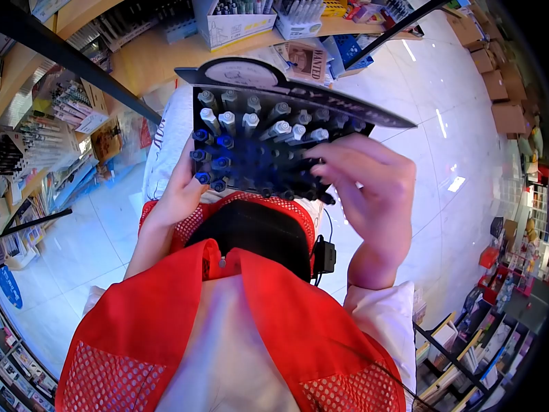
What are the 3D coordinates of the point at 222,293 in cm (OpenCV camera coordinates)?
(-5.6, 9.9, 21.9)

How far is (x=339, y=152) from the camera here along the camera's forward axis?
5.64 inches

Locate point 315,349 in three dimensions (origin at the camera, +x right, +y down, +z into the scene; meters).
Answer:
(0.045, 0.136, 0.167)

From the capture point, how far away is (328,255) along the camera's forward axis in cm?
49.4

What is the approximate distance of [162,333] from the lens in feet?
0.469

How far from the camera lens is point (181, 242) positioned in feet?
1.125

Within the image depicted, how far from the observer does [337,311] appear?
0.238 meters

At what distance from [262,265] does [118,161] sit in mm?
886

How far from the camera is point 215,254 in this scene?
0.846 ft

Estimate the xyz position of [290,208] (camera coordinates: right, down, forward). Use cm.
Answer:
(3.4, 0.4, 43.7)

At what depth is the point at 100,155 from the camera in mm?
705

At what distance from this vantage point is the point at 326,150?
0.492 ft

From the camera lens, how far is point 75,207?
0.766 metres

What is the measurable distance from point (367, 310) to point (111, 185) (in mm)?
1086
